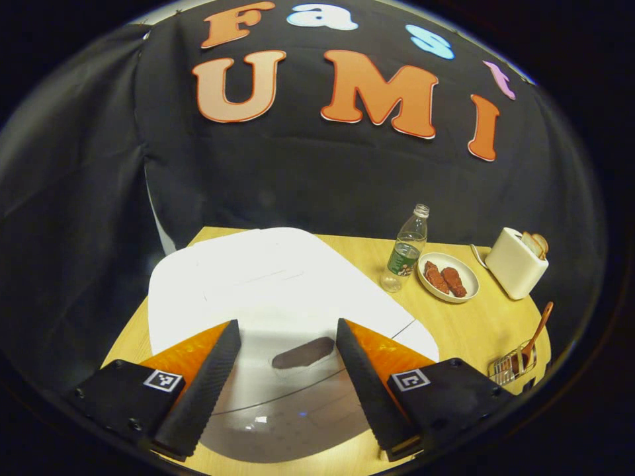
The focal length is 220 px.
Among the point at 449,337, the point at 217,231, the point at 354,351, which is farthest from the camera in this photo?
the point at 217,231

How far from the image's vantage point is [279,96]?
1.643 feet

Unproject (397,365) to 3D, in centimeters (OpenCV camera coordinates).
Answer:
(4.3, 7.1, 8.3)

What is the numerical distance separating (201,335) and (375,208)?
0.68m

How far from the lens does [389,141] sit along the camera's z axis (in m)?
0.56

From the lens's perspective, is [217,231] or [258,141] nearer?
[258,141]

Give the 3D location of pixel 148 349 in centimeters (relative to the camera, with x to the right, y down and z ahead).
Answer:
(-30.8, 24.5, 24.9)

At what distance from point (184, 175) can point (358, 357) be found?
87.8 cm

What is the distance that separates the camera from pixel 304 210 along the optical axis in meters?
0.73

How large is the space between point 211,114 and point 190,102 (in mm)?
124

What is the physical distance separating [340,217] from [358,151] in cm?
26.8

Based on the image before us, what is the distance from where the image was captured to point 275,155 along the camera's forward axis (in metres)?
0.62

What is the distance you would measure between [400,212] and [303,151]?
0.40m

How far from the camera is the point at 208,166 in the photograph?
65.9cm

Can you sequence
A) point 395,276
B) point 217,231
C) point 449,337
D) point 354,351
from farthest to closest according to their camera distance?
point 217,231 > point 395,276 > point 449,337 > point 354,351

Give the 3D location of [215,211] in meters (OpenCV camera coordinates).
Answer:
(-0.410, -0.126, 0.779)

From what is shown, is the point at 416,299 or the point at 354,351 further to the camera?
the point at 416,299

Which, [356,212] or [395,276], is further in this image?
[356,212]

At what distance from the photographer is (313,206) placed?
0.72 m

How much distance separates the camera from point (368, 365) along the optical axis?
0.09 metres

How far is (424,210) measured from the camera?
41.1cm

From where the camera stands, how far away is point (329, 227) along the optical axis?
30.03 inches

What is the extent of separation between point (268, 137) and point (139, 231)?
0.70m
